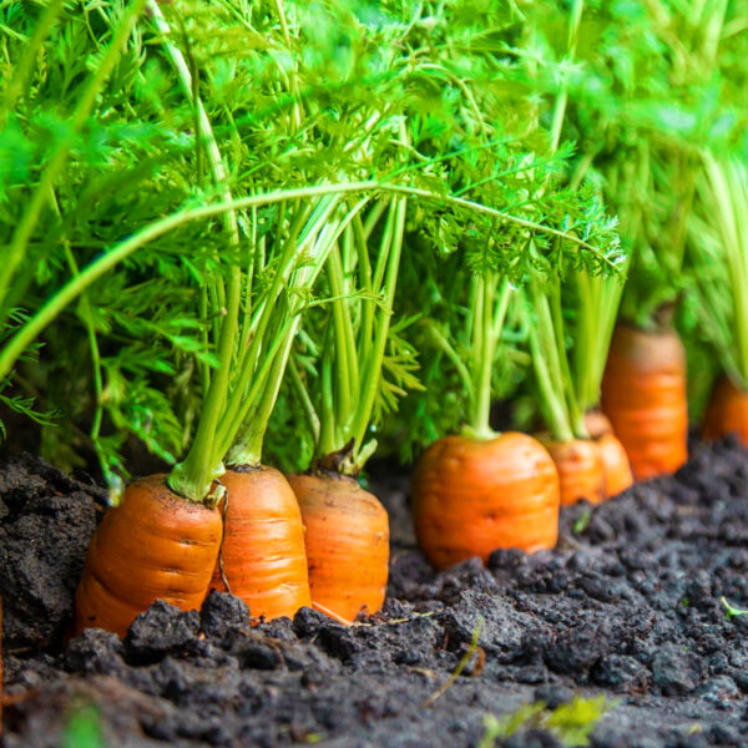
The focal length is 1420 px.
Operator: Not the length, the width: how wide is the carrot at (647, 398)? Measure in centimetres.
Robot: About 4.3 cm
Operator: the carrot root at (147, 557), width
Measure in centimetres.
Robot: About 4.2 cm
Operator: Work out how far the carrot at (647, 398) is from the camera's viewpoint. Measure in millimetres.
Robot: About 731 mm
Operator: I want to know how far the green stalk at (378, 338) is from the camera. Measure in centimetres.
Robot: About 50.3 cm
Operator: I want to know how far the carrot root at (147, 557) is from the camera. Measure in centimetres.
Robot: About 45.2 cm
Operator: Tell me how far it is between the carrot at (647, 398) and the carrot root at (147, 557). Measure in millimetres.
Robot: About 354 mm
